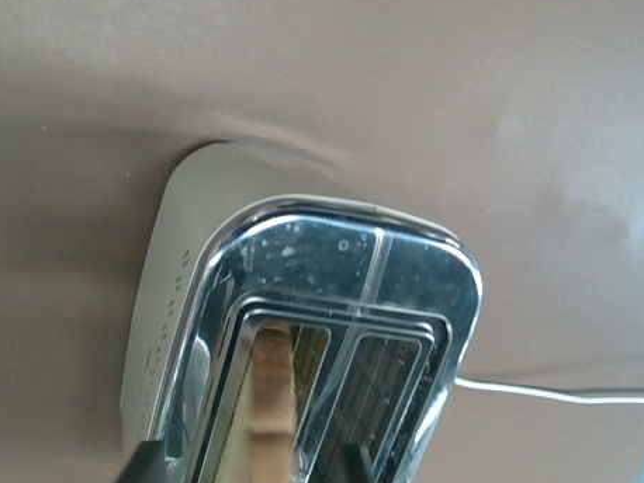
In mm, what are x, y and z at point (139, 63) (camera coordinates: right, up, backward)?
(-120, 116, -357)

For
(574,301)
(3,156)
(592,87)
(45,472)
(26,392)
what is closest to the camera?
(3,156)

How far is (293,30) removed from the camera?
385 millimetres

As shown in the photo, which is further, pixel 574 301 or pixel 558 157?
pixel 574 301

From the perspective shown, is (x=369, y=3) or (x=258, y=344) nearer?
(x=258, y=344)

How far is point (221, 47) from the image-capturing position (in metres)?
0.371

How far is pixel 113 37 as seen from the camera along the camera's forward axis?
34.6 cm

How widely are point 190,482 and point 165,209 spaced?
17.0cm

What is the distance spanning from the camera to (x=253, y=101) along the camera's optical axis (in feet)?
1.281

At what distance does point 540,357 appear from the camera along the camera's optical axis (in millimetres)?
581

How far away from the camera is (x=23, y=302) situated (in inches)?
14.80

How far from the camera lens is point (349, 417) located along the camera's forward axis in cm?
32.4

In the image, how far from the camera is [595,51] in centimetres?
47.9

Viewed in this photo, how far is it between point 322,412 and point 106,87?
24.8 cm

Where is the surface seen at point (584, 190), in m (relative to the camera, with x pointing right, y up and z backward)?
(0.245, 0.047, -0.525)

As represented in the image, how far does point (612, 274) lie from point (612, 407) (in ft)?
0.611

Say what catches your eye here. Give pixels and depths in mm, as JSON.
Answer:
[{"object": "toaster", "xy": [402, 274], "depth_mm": 261}]

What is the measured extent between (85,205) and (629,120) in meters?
0.475
